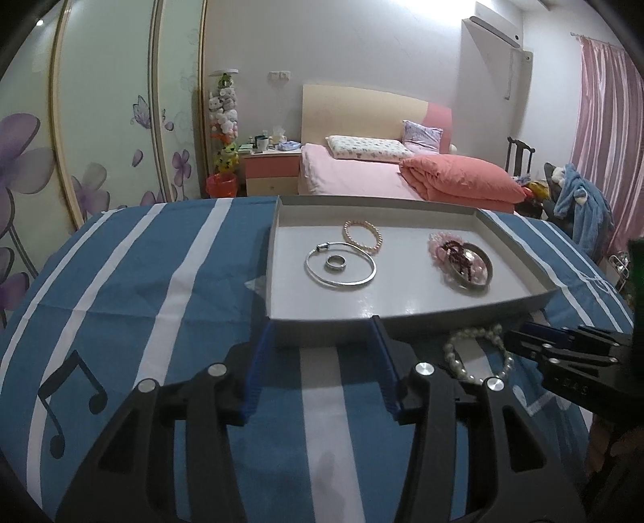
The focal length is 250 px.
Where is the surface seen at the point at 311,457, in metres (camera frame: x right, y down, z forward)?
(-0.006, 0.115, 0.112)

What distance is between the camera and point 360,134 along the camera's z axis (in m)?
1.958

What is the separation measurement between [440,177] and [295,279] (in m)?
1.139

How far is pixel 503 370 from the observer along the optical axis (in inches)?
5.98

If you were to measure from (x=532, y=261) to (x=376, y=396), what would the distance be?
0.273 meters

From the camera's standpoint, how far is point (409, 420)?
0.060 m

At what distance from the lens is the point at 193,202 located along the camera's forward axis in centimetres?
37.2

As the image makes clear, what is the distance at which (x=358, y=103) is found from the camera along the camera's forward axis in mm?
1799

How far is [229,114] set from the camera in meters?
1.602

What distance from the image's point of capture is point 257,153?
1.727 m

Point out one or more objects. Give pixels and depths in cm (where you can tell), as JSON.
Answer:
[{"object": "small round dish", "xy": [469, 270], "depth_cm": 24.4}, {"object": "silver ring", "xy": [335, 264]}]

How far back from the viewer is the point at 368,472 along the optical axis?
104mm

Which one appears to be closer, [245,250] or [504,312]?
[504,312]

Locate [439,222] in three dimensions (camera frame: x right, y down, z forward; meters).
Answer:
(0.180, -0.061, 0.345)

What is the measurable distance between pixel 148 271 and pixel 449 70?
2.791 metres

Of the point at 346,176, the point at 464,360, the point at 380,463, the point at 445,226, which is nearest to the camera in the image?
the point at 380,463

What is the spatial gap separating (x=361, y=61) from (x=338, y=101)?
1.526ft
